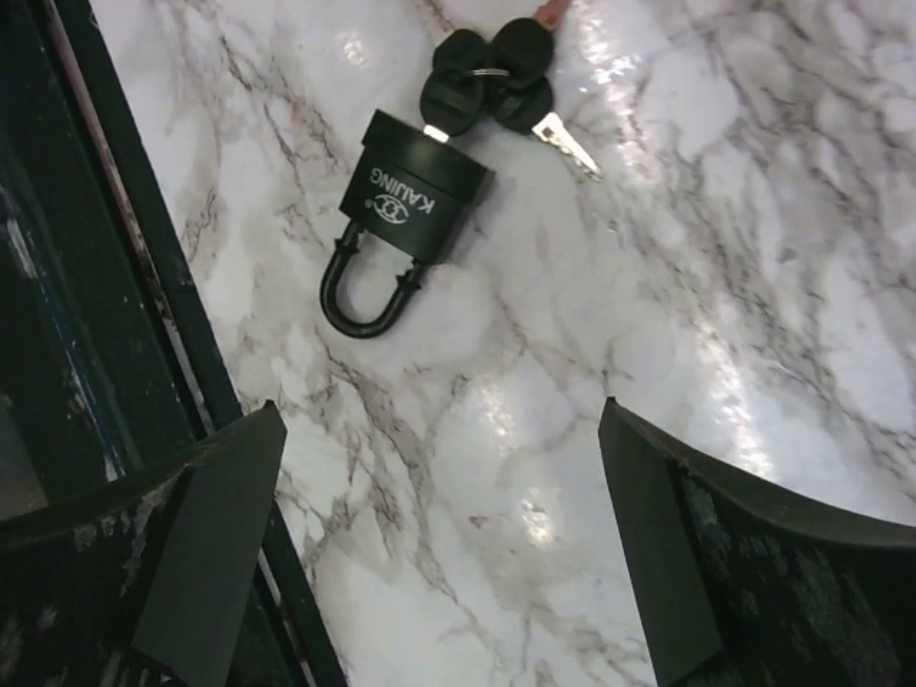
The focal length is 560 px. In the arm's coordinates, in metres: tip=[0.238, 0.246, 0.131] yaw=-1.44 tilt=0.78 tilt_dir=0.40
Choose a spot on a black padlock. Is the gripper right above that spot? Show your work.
Black padlock: pixel (415, 186)
Where the gripper would land: (512, 356)
Offset right in the picture ≈ -0.036 m
Offset up in the picture ≈ 0.074 m
Picture right, in the arm's axes = (cos(yaw), sin(yaw)) = (cos(-1.44), sin(-1.44)) = (0.130, -0.991)
Picture up, in the arm's axes = (-sin(yaw), cos(yaw)) = (0.991, 0.130)
Move = offset right × picture right + offset up × picture up = -0.036 × (0.130, -0.991) + 0.074 × (0.991, 0.130) = (0.069, 0.045) m
New position = tip + move = (0.238, 0.246) + (0.069, 0.045) = (0.307, 0.291) m
Length of the move = √(0.069² + 0.045²) = 0.082 m
Lined up (within 0.02 m)? 0.082 ≥ 0.02, so no
